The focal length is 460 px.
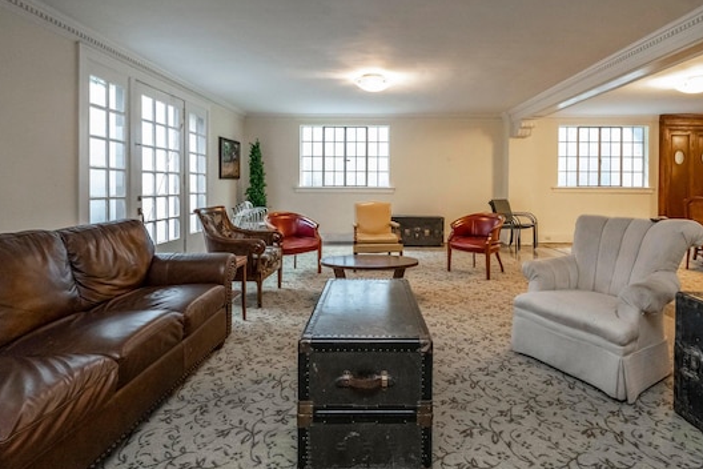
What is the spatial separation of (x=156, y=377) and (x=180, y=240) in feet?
13.8

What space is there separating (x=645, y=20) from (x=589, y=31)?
43 cm

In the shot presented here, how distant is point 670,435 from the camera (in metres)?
2.09

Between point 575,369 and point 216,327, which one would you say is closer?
point 575,369

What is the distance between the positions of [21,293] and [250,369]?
4.22 ft

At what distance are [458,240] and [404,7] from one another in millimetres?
3367

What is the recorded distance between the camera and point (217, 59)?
16.5 feet

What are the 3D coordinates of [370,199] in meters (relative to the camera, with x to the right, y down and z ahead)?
(0.39, -0.69, 8.92)

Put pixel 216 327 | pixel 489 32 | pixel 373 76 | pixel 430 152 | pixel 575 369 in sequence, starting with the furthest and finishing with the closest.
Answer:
pixel 430 152
pixel 373 76
pixel 489 32
pixel 216 327
pixel 575 369

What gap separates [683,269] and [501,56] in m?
4.08

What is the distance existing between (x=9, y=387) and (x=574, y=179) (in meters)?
9.32

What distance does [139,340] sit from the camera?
2141mm

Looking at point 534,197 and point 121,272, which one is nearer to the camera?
point 121,272

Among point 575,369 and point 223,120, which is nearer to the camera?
point 575,369

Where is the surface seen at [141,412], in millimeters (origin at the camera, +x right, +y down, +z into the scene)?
(-981, 833, 2230)

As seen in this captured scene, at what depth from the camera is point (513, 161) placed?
27.7 feet

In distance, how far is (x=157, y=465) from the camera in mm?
1969

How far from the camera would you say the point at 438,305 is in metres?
4.42

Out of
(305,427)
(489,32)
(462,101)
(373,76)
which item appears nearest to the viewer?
(305,427)

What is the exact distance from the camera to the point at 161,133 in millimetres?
5672

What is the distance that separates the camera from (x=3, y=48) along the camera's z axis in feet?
10.9

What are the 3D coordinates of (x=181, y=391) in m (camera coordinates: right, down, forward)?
(-0.95, 0.88, 2.66)

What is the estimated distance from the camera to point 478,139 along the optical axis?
342 inches
